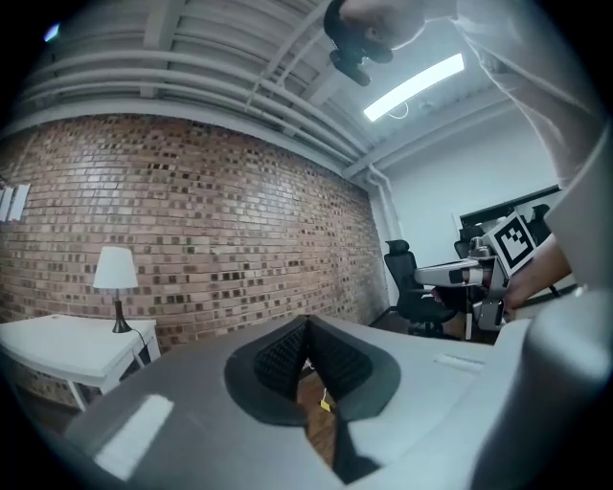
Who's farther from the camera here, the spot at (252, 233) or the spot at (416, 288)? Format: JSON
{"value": "spot at (416, 288)"}

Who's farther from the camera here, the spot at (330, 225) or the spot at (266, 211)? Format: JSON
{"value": "spot at (330, 225)"}

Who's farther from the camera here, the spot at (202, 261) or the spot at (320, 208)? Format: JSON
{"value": "spot at (320, 208)"}

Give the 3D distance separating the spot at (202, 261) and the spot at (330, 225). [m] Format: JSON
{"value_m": 1.35}

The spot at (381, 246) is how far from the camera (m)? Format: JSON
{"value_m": 2.53}

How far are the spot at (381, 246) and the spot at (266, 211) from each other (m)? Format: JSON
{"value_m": 2.23}

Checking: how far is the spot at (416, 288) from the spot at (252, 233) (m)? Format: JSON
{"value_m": 1.69}

